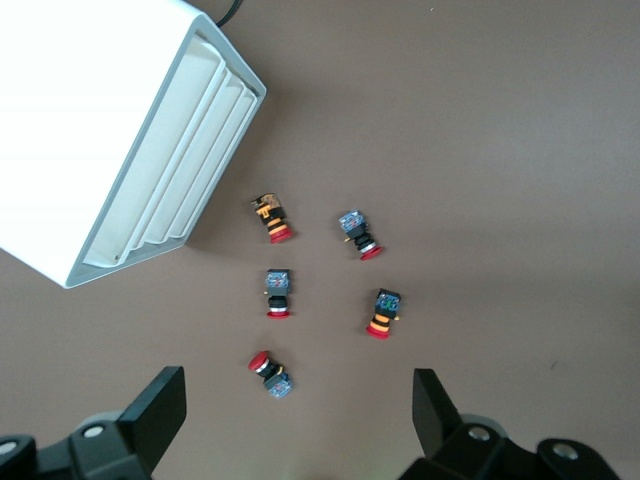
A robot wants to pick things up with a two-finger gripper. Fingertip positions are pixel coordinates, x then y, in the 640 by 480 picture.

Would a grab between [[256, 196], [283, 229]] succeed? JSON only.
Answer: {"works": false, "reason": "finger_hits_object"}

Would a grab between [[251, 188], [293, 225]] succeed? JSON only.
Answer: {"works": false, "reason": "slips"}

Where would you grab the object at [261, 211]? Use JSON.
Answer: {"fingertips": [[260, 224], [289, 209]]}

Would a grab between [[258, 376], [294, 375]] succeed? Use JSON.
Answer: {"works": true}

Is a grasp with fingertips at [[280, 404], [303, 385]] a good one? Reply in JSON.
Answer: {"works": false, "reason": "misses"}

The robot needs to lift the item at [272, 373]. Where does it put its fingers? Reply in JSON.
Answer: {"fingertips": [[260, 380], [285, 363]]}

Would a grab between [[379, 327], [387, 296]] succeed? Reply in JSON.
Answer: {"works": false, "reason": "too_narrow"}

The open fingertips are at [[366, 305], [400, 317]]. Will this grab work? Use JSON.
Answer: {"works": true}

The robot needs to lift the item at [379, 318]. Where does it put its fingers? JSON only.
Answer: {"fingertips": [[367, 307], [399, 316]]}

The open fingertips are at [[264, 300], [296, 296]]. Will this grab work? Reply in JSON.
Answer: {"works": true}

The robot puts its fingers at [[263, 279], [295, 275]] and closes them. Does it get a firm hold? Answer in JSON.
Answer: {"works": true}

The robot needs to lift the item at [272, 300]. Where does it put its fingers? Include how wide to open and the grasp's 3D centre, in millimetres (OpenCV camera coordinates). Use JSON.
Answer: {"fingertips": [[263, 292], [295, 292]], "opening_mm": 54, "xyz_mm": [-73, 80, 648]}

